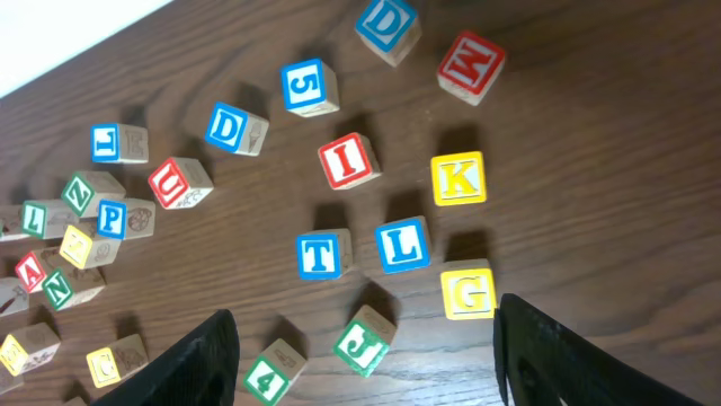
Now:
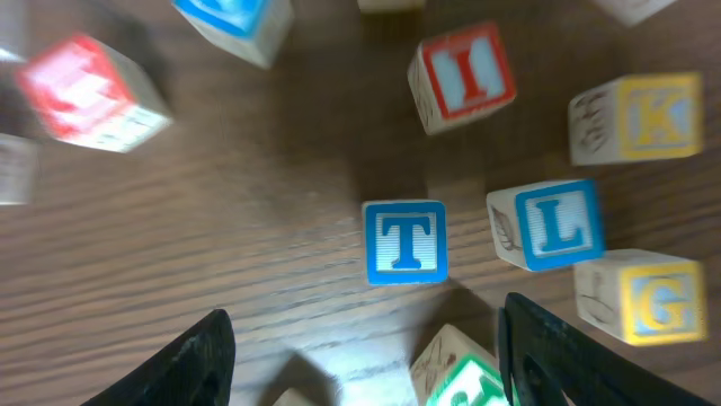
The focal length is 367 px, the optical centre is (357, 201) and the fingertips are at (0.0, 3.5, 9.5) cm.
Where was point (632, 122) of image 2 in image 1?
[442, 182]
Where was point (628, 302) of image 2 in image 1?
[448, 293]
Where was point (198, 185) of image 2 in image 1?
[229, 223]
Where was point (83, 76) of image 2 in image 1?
[170, 176]
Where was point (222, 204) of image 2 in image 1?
[241, 234]
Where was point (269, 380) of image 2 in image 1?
[269, 333]
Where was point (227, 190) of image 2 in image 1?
[242, 226]
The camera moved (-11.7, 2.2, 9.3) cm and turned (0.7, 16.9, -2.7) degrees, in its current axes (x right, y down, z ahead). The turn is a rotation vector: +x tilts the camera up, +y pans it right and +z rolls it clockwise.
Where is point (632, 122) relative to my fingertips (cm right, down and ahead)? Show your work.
Same point in image 1: (442, 182)
Lens distortion: small
With the camera's turn undone = (442, 182) rotated by (-0.7, -16.9, 2.7) degrees = (333, 188)
Parallax in x = 333 - 632 = -299 px
Pixels from centre = 333 - 357 = -24 px
Depth = (focal length * move right - pixels from centre * move ahead) / parallax = (367 * (-11.7) - (-24) * 9.3) / (-299) = (-4293.9 - (-223.2)) / (-299) = -4070.7 / (-299) = 13.6 cm
Right of the camera ~ 10.4 cm
Down from the camera ~ -3.0 cm
Offset = (right, down, depth) - fingertips = (10.4, -3.0, 13.6) - (0.0, 3.5, 9.5) = (10.4, -6.5, 4.1) cm
Would closing now pinch that exact spot? no
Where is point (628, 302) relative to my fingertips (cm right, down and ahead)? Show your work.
Same point in image 1: (448, 293)
Lens distortion: small
With the camera's turn undone = (448, 293) rotated by (-0.7, -16.9, 2.7) degrees = (334, 297)
Parallax in x = 334 - 628 = -294 px
Pixels from centre = 334 - 357 = -23 px
Depth = (focal length * move right - pixels from centre * move ahead) / parallax = (367 * (-11.7) - (-23) * 9.3) / (-294) = (-4293.9 - (-213.9)) / (-294) = -4080 / (-294) = 13.9 cm
Right of the camera ~ 10.4 cm
Down from the camera ~ 3.9 cm
Offset = (right, down, depth) - fingertips = (10.4, 3.9, 13.9) - (0.0, 3.5, 9.5) = (10.4, 0.4, 4.4) cm
Would closing now pinch that exact spot? no
